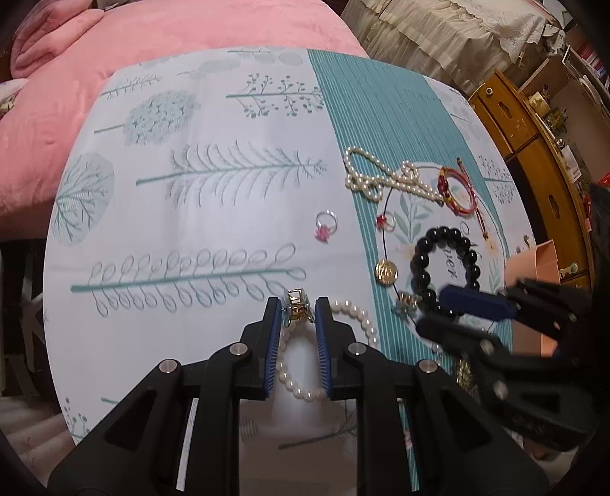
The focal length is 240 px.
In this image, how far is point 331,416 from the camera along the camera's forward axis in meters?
0.132

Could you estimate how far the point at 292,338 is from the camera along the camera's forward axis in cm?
14.7

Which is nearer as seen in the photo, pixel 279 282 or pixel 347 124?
pixel 279 282

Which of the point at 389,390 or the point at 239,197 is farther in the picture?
the point at 239,197

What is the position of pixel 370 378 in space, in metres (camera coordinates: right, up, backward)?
(0.023, -0.044, -0.063)

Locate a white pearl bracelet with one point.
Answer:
(366, 324)

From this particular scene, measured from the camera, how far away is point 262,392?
2.61 inches

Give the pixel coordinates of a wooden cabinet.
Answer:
(534, 145)

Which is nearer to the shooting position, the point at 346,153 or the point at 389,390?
the point at 389,390

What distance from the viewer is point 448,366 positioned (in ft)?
0.520

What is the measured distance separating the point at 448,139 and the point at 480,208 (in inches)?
4.31

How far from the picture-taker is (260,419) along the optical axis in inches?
4.88

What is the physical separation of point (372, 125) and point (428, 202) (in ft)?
0.340

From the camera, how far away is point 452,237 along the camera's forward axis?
0.628ft

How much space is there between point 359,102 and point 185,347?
30.0 cm

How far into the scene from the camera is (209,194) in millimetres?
169

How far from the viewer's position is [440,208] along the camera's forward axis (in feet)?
0.691

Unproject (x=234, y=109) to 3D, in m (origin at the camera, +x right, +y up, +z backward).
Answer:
(-0.064, 0.130, -0.202)

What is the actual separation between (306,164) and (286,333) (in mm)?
135
